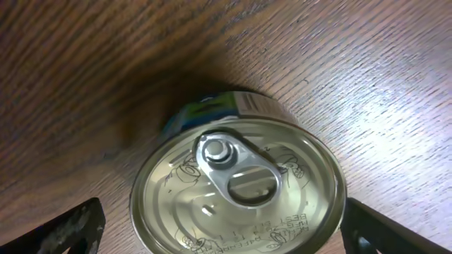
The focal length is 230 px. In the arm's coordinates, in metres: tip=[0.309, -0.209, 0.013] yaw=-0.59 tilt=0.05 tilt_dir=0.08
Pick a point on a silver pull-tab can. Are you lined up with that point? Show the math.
Silver pull-tab can: at (236, 190)
Going straight down, the gripper lands at: (223, 210)
Gap right in the image ≈ 0.005 m
Gap up in the image ≈ 0.016 m
Image right, in the arm's axes = (cos(yaw), sin(yaw)) = (cos(-0.59), sin(-0.59)) = (0.831, -0.556)
Image up, in the arm's axes = (-sin(yaw), cos(yaw)) = (0.556, 0.831)
Move = gap right * image right + gap up * image up = 0.005 * (0.831, -0.556) + 0.016 * (0.556, 0.831) = (0.013, 0.011) m
Target = tip + move = (0.309, -0.209) + (0.013, 0.011) = (0.322, -0.198) m
Distance to move = sqrt(0.013^2 + 0.011^2) = 0.017 m
Lined up (within 0.02 m)? 0.017 < 0.02, so yes
